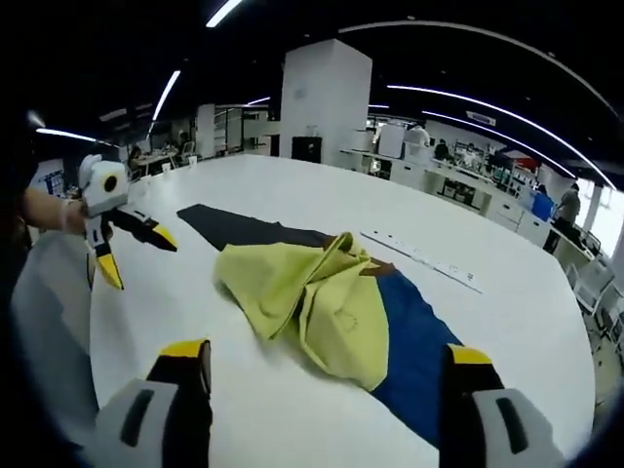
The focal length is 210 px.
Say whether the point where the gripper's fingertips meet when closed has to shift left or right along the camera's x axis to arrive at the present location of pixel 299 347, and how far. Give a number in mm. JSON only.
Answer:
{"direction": "left", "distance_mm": 37}

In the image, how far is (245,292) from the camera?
0.254 meters

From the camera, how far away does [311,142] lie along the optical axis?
2.385 m

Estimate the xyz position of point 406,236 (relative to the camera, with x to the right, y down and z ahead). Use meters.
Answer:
(0.195, -0.028, 0.457)

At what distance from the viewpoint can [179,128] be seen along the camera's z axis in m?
3.875

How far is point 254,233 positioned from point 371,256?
0.238 metres

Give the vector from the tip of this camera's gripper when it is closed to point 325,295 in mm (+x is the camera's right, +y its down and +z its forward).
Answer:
(-10, -6, 80)

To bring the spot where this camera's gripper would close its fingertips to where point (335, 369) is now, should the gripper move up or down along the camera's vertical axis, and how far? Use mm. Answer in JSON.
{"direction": "down", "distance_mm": 56}

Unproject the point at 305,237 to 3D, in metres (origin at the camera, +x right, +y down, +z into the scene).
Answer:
(-0.035, -0.022, 0.407)

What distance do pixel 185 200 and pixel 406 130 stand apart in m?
2.342

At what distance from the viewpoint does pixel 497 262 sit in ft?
1.278

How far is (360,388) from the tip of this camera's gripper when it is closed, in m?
0.097

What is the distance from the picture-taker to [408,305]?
0.264 metres

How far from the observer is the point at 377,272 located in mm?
323

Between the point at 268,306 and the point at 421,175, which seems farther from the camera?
the point at 421,175

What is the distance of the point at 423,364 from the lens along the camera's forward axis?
0.608 feet

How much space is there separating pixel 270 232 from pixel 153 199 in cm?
63.3

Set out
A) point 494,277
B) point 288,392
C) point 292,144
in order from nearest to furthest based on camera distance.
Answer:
point 288,392 < point 494,277 < point 292,144

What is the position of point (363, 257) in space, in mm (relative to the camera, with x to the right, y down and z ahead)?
(57, 14, 291)

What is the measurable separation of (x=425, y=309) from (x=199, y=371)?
10.95 inches

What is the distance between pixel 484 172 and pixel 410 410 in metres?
6.038

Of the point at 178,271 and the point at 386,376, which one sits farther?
the point at 178,271

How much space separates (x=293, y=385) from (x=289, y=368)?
0.021m

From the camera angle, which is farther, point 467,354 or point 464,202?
point 464,202

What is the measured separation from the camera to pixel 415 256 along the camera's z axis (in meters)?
0.383

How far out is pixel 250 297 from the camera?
0.822 feet

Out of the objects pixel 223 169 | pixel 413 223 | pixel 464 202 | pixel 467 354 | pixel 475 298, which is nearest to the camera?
pixel 467 354
